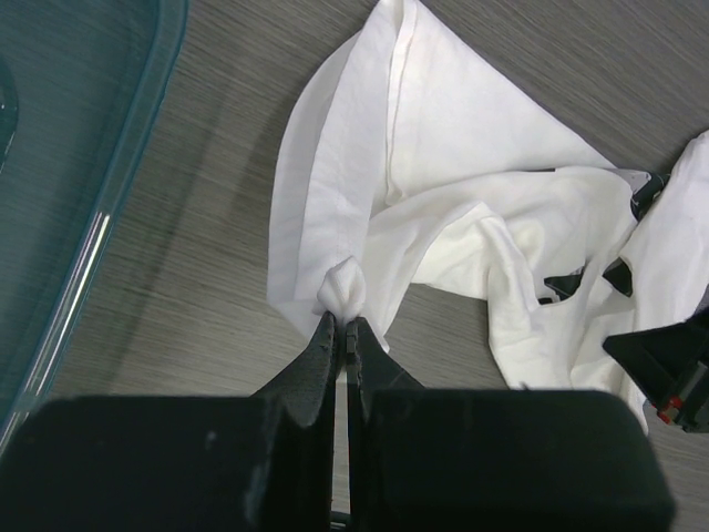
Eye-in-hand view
Comparing pixel <559, 361> with pixel <99, 412>, the object at greater depth is pixel <559, 361>.
Pixel <599, 286> lies at roughly 0.406 m from the camera.
Comparing pixel <315, 33> and pixel <677, 89>, the smaller distance from the camera belongs to pixel <315, 33>.
Seen from the camera, pixel <427, 165> lies at a depth of 0.334 m.
Pixel <445, 215> appears at a camera distance of 0.310 m.
As the crow flies, pixel <445, 215> to pixel <559, 361> is 0.186 m.
